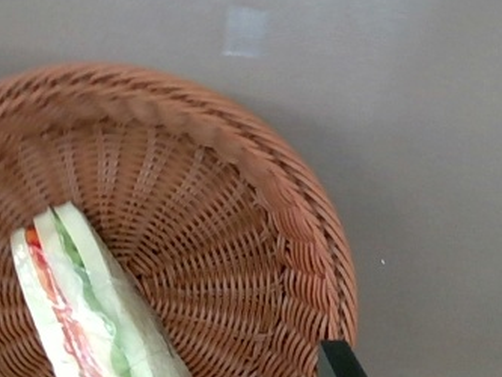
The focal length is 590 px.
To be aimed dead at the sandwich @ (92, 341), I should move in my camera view down.
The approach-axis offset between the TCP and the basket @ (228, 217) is 20.7cm.
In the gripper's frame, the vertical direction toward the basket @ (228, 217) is down.
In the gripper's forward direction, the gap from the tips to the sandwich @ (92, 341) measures 13.3cm.
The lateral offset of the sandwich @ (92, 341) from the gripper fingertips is 3.6cm to the left.
